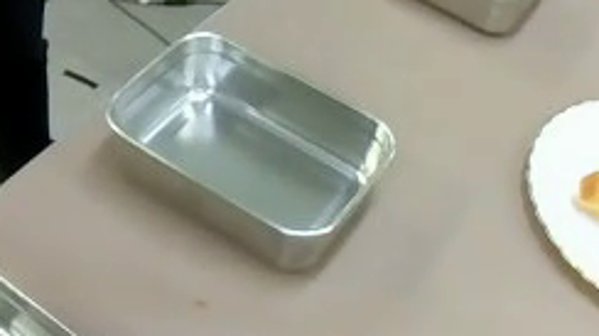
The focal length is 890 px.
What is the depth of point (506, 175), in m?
0.673
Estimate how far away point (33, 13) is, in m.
1.209
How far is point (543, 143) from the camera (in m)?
0.680
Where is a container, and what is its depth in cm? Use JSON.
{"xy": [261, 155], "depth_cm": 65.9}
